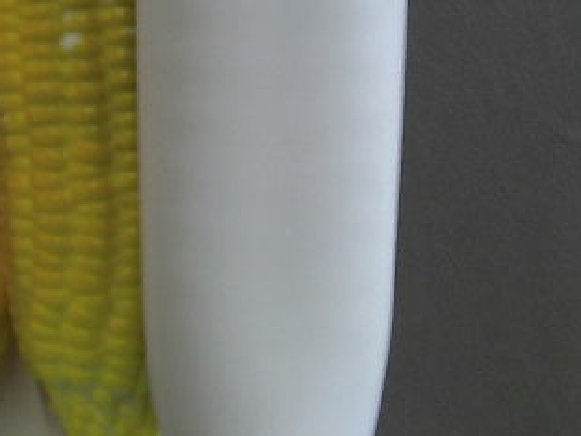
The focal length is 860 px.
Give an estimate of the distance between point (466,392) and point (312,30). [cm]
13.0 centimetres

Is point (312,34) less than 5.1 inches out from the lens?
Yes

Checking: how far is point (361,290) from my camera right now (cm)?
10.5 centimetres

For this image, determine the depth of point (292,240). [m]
0.100 metres

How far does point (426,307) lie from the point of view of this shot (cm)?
20.3 centimetres

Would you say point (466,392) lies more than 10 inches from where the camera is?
No

